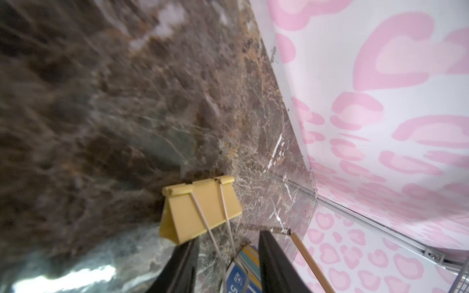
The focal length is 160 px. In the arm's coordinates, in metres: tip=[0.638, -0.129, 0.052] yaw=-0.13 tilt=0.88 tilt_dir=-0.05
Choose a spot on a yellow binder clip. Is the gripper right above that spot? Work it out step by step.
Yellow binder clip: at (200, 210)
Spot straight below the gripper: (196, 213)
Offset right in the image ≈ -0.008 m, ignoring height (the point only appears right of the landing spot because of the viewpoint)
Offset up in the image ≈ 0.018 m
Image right, in the arm's axes = (cos(yaw), sin(yaw)) = (cos(-0.13), sin(-0.13)) = (0.992, -0.130)
Image up, in the arm's axes = (-sin(yaw), cos(yaw)) = (0.130, 0.992)
Move = offset right × image right + offset up × image up = -0.008 × (0.992, -0.130) + 0.018 × (0.130, 0.992) = (-0.006, 0.019) m
Target = tip + move = (0.638, -0.129) + (-0.006, 0.019) = (0.632, -0.110) m
Distance to move = √((-0.006)² + 0.019²) = 0.01992 m
Lined up (within 0.02 m)? 0.01992 < 0.02, so yes
